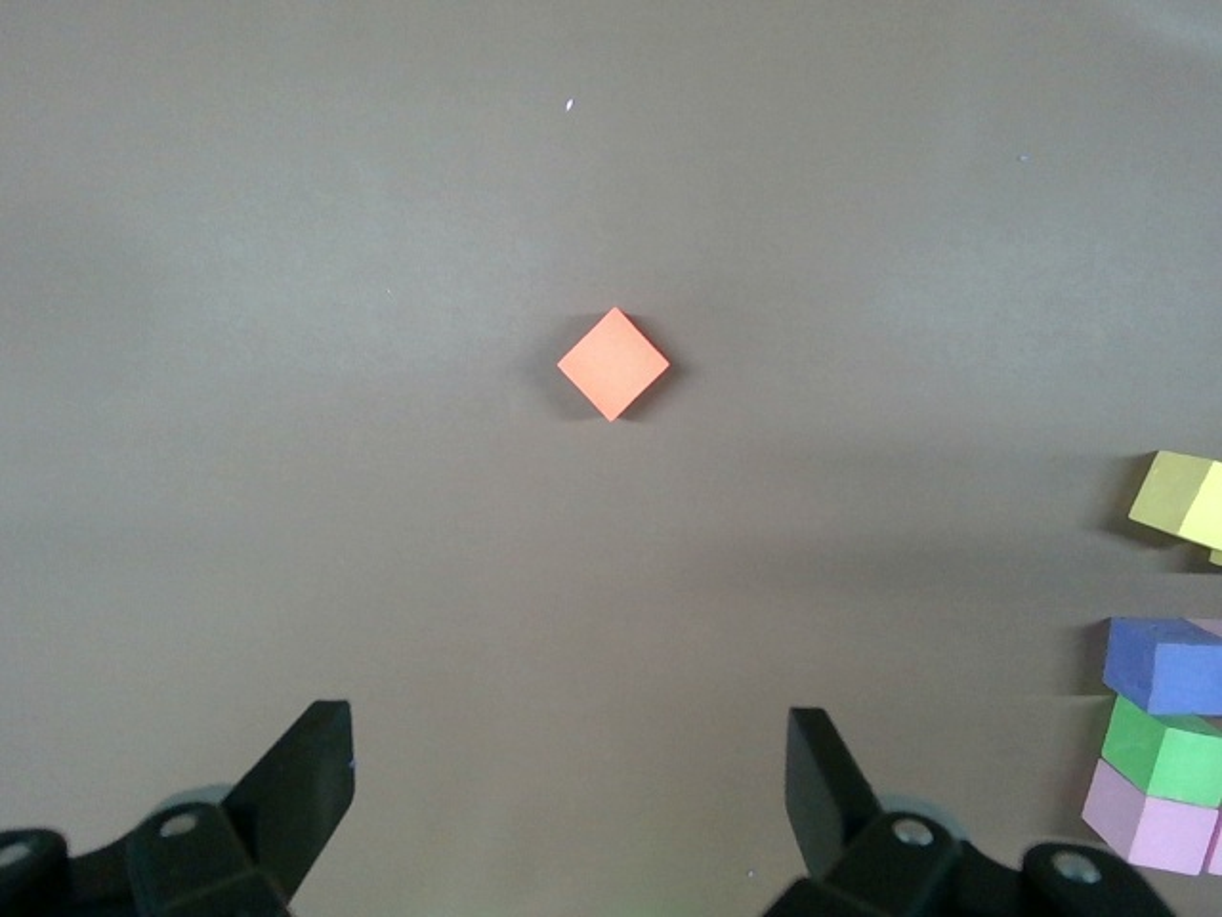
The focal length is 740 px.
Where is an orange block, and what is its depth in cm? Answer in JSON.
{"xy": [613, 363], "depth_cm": 55.4}
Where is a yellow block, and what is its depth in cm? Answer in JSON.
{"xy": [1177, 501], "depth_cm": 57.5}
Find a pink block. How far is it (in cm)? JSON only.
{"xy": [1152, 831], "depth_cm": 60.4}
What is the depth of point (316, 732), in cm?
13.6
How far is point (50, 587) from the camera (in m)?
0.650
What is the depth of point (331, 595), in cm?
64.7
